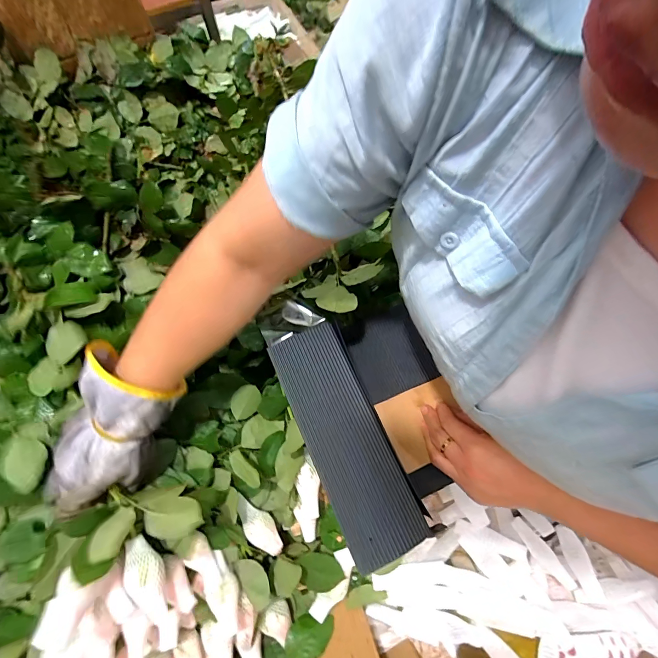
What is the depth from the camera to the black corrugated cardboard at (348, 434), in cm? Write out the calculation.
Edge pixels: (301, 328), (399, 558)
Actual size parallel to the image plane: about 24.4 cm
Apparent size = sqrt((399 - 301)^2 + (558 - 328)^2) = 250 px
Focal length: about 340 px
Distance from the camera = focal length * actual size / apparent size = 340 * 24.4 / 250 = 33.2 cm
